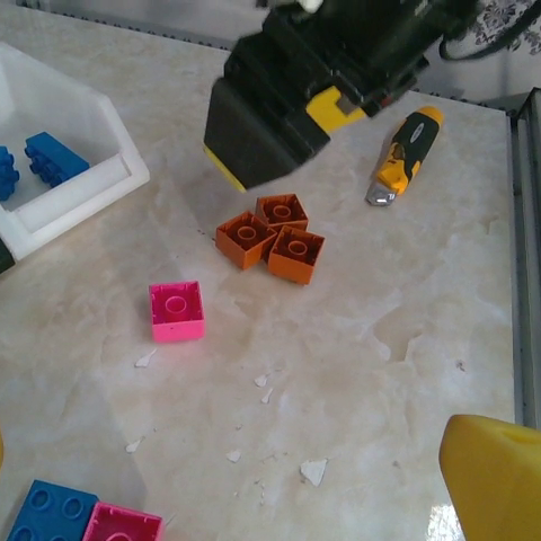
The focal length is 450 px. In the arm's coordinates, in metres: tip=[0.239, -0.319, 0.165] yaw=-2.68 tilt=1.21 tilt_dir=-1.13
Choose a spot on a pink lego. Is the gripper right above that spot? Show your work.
Pink lego: at (176, 311)
Where the gripper would land: below the picture
Gap right in the picture ≈ -0.021 m
Gap up in the picture ≈ 0.131 m
Picture right, in the arm's axes = (cos(yaw), sin(yaw)) = (cos(-2.68), sin(-2.68)) = (-0.895, -0.445)
Picture up, in the arm's axes = (-sin(yaw), cos(yaw)) = (0.445, -0.895)
Move = gap right × picture right + gap up × picture up = -0.021 × (-0.895, -0.445) + 0.131 × (0.445, -0.895) = (0.077, -0.108) m
Target = tip + move = (0.239, -0.319) + (0.077, -0.108) = (0.316, -0.427) m
Distance to move = √(0.077² + (-0.108)²) = 0.133 m
Lined up (within 0.02 m)? 0.133 ≥ 0.02, so no
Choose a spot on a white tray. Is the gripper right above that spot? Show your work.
White tray: at (10, 90)
Where the gripper would land: below the picture
Gap right in the picture ≈ -0.185 m
Gap up in the picture ≈ 0.352 m
Picture right, in the arm's axes = (cos(yaw), sin(yaw)) = (cos(-2.68), sin(-2.68)) = (-0.895, -0.445)
Picture up, in the arm's axes = (-sin(yaw), cos(yaw)) = (0.445, -0.895)
Move = gap right × picture right + gap up × picture up = -0.185 × (-0.895, -0.445) + 0.352 × (0.445, -0.895) = (0.322, -0.233) m
Target = tip + move = (0.239, -0.319) + (0.322, -0.233) = (0.561, -0.552) m
Distance to move = √(0.322² + (-0.233)²) = 0.397 m
Lined up (within 0.02 m)? 0.397 ≥ 0.02, so no
